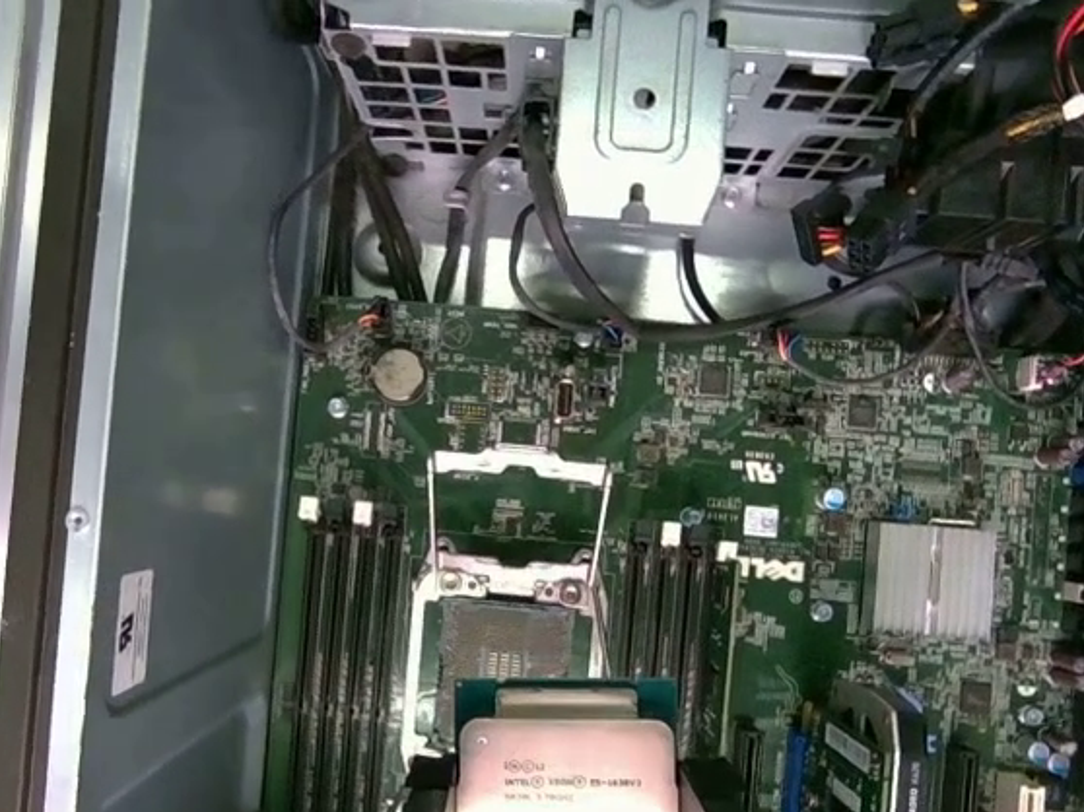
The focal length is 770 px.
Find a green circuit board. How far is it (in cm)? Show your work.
Pixel: (731, 455)
Endpoints: (285, 577), (1062, 630)
Span in pixels = sqrt((1062 - 285)**2 + (630 - 577)**2) = 779 px
Physical span ~ 30.2 cm
Distance from the camera = focal length * physical span / span in pixels = 770 * 30.2 / 779 = 29.9 cm
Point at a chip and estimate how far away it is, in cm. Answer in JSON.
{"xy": [713, 373], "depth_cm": 30.0}
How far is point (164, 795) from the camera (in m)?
0.22
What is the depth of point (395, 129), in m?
0.29
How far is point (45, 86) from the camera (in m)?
0.34
